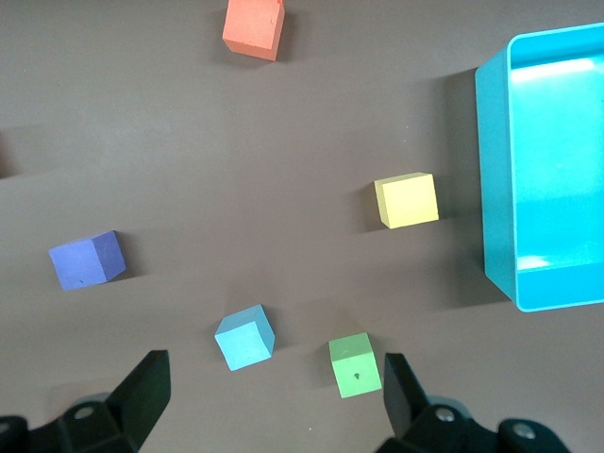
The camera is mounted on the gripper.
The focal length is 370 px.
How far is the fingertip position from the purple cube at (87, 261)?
Around 16.6in.
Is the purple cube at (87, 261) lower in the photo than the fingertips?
No.
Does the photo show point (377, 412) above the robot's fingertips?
No.
